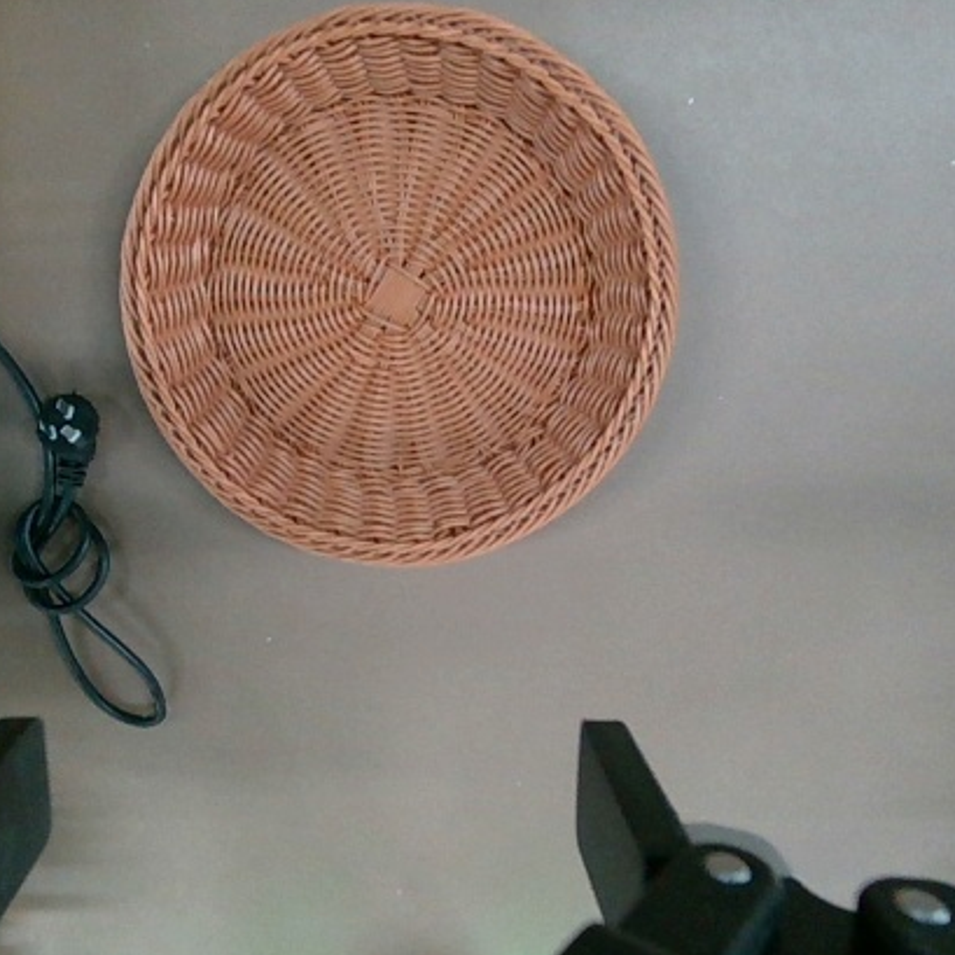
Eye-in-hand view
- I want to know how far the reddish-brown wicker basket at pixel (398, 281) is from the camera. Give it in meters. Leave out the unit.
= 0.515
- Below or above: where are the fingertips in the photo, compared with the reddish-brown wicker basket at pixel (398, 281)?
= below
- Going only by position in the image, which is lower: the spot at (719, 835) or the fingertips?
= the spot at (719, 835)
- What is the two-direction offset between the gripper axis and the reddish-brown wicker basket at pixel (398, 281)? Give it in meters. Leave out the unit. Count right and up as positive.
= (0.021, 0.085)
